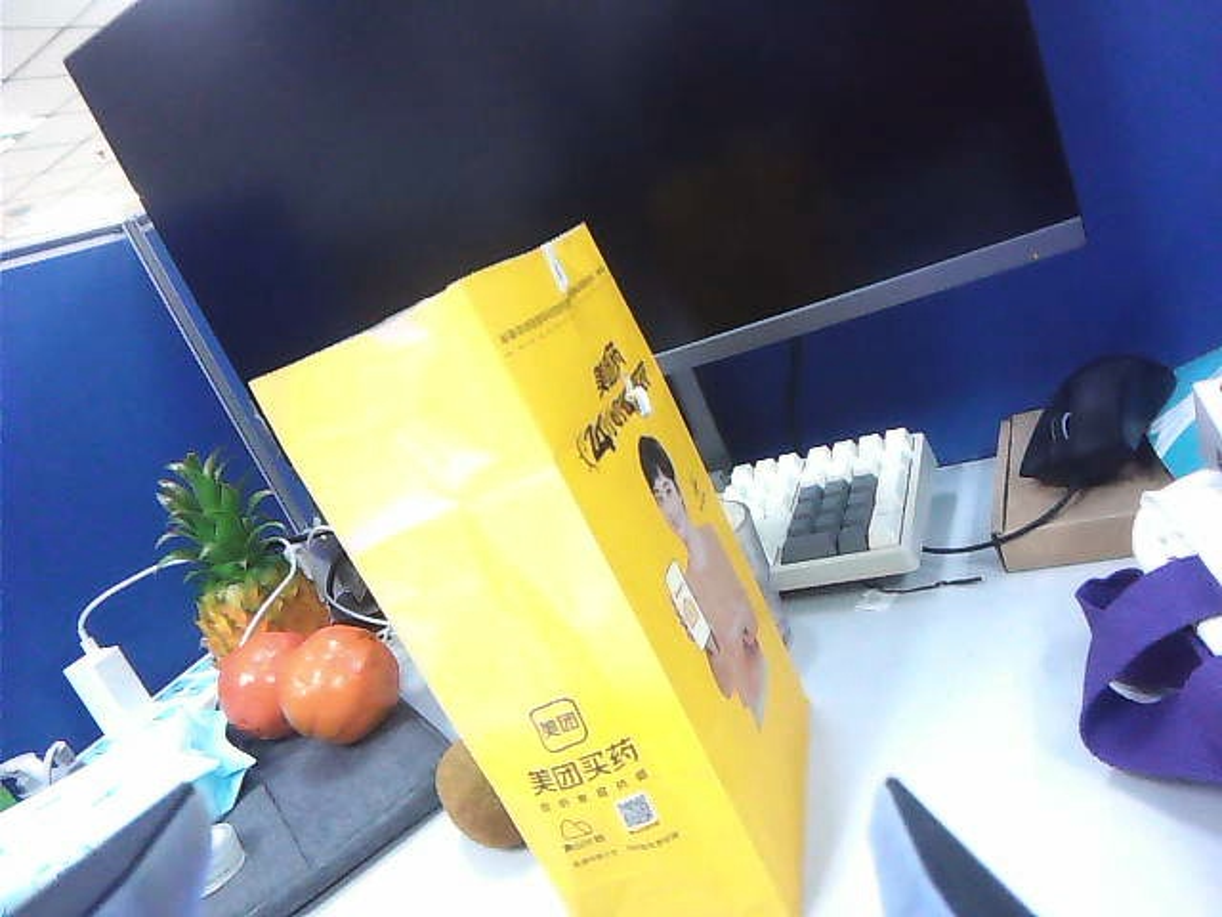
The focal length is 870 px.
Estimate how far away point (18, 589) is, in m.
0.78
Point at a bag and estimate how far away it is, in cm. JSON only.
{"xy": [575, 652], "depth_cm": 31.8}
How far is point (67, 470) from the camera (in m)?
0.84
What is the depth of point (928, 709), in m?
0.43
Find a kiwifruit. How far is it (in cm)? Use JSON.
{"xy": [474, 799], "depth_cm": 45.0}
